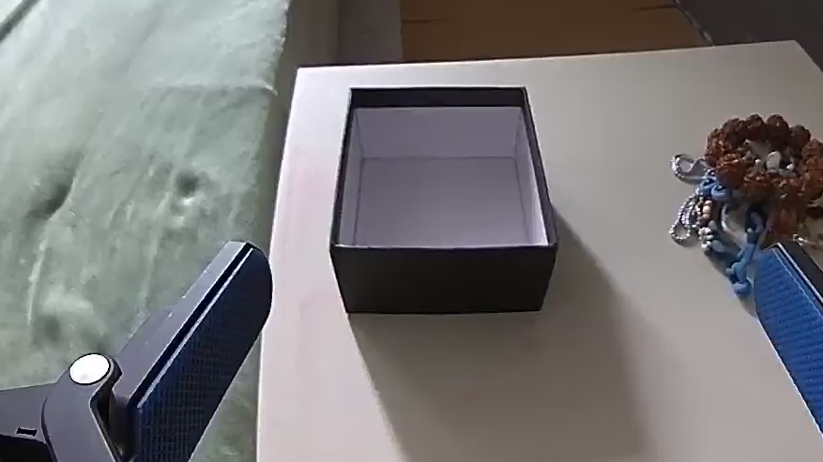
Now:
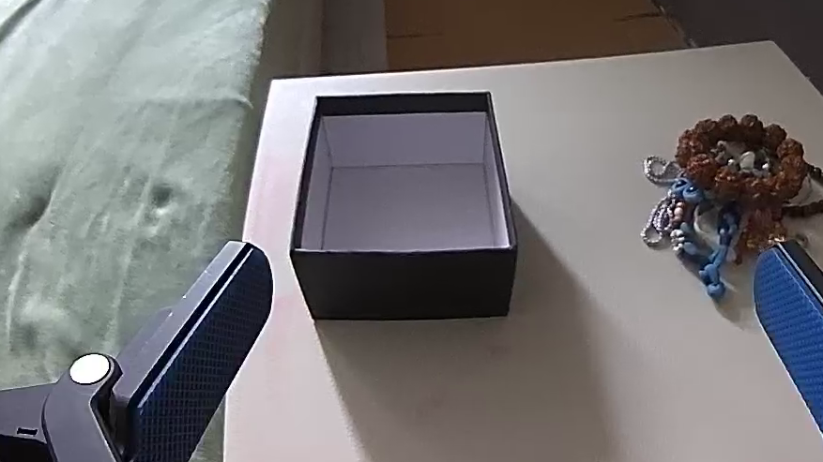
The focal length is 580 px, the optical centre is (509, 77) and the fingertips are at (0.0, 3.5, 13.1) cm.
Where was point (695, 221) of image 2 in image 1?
[723, 219]
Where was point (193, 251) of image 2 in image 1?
[221, 243]
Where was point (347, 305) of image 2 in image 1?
[382, 300]
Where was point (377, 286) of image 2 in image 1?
[414, 281]
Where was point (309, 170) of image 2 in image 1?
[345, 162]
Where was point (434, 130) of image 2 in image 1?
[468, 124]
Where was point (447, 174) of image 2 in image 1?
[479, 168]
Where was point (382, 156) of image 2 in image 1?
[415, 149]
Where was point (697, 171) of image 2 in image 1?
[727, 170]
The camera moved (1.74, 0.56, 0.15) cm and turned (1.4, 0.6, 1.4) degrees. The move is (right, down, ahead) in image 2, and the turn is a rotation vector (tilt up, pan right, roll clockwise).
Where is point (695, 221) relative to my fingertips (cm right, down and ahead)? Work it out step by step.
Same point in image 1: (723, 219)
Lens distortion: too large to triangulate
Depth ≈ 32.0 cm
Right of the camera ≈ 10.9 cm
Down from the camera ≈ 8.5 cm
Offset = (right, down, depth) - fingertips = (10.9, 8.5, 32.0) - (0.0, 3.5, 13.1) = (10.9, 5.0, 18.9) cm
Between the fingers? no
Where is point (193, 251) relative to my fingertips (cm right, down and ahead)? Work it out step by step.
Same point in image 1: (221, 243)
Lens distortion: too large to triangulate
Depth ≈ 29.3 cm
Right of the camera ≈ -18.6 cm
Down from the camera ≈ 10.2 cm
Offset = (right, down, depth) - fingertips = (-18.6, 10.2, 29.3) - (0.0, 3.5, 13.1) = (-18.6, 6.7, 16.2) cm
Between the fingers? no
